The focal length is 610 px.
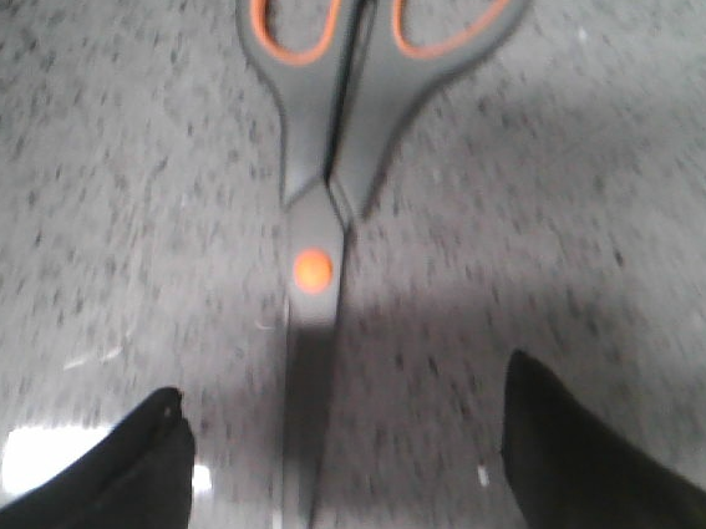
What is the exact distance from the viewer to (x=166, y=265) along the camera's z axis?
16.8 cm

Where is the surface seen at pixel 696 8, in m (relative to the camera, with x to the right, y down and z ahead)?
(0.098, -0.073, 0.178)

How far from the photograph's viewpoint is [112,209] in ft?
0.55

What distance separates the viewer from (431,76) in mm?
168

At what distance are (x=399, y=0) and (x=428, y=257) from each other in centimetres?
7.0

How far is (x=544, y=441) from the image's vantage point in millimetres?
98

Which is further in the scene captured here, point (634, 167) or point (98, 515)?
point (634, 167)

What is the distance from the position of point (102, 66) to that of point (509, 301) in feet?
0.43

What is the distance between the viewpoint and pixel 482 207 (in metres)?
0.17

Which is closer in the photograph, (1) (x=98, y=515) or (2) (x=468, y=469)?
(1) (x=98, y=515)

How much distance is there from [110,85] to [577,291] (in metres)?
0.14

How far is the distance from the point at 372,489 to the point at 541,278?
0.240ft

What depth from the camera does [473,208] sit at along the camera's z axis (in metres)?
0.17

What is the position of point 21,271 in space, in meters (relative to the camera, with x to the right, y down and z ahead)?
(-0.090, 0.002, 0.166)

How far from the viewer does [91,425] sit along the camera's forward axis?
0.16 m

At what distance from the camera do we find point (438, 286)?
16.9 cm

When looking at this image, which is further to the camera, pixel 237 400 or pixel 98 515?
pixel 237 400

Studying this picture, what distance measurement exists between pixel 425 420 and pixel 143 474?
9.1 cm

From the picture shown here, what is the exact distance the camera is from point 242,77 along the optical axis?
0.17m

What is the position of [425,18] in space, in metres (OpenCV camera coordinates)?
(0.021, -0.070, 0.176)

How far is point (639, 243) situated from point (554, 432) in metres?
0.10
